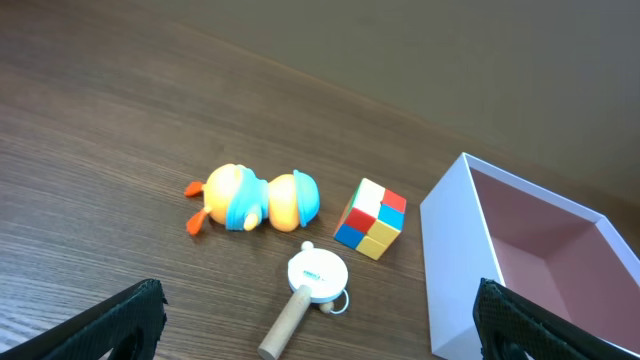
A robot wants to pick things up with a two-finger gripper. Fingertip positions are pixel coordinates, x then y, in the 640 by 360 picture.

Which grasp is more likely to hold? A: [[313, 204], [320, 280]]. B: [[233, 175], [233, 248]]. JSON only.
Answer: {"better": "B", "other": "finger_hits_object"}

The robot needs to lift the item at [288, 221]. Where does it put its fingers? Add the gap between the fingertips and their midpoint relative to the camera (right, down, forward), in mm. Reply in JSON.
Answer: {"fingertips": [[272, 176], [279, 242]], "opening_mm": 82, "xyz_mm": [-41, 24, 300]}

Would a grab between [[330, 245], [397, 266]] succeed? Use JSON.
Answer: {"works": false, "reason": "slips"}

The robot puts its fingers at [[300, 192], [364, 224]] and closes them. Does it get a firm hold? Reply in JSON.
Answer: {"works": false, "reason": "finger_hits_object"}

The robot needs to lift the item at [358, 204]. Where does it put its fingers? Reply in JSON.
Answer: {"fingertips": [[336, 206], [399, 238]]}

